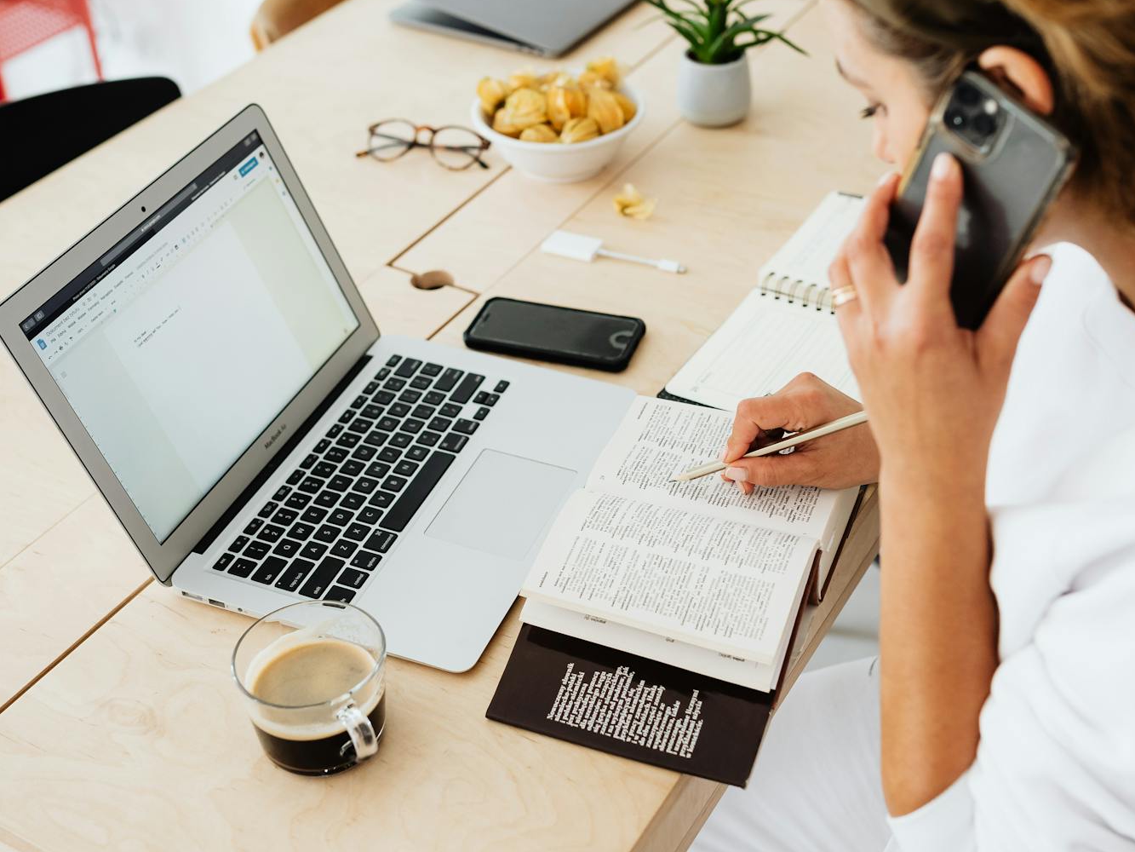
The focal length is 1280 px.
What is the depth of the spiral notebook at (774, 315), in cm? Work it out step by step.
Edges: (846, 193), (848, 395)
True size ≈ 19.4 cm
Size in pixels = √((848 − 846)² + (395 − 193)²) = 202 px
Distance = focal length × true size / size in pixels = 1280 × 19.4 / 202 = 122.9 cm
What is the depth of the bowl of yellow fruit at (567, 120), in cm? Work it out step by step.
Edges: (471, 115), (642, 114)
True size ≈ 19.6 cm
Size in pixels = √((642 − 471)² + (115 − 114)²) = 171 px
Distance = focal length × true size / size in pixels = 1280 × 19.6 / 171 = 146.7 cm
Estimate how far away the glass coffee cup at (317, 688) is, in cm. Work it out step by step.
Edges: (312, 600), (312, 775)
True size ≈ 12.1 cm
Size in pixels = 775 − 600 = 175 px
Distance = focal length × true size / size in pixels = 1280 × 12.1 / 175 = 88.5 cm
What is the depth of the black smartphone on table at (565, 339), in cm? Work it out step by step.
Edges: (470, 322), (637, 348)
True size ≈ 16.4 cm
Size in pixels = √((637 − 470)² + (348 − 322)²) = 169 px
Distance = focal length × true size / size in pixels = 1280 × 16.4 / 169 = 124.2 cm
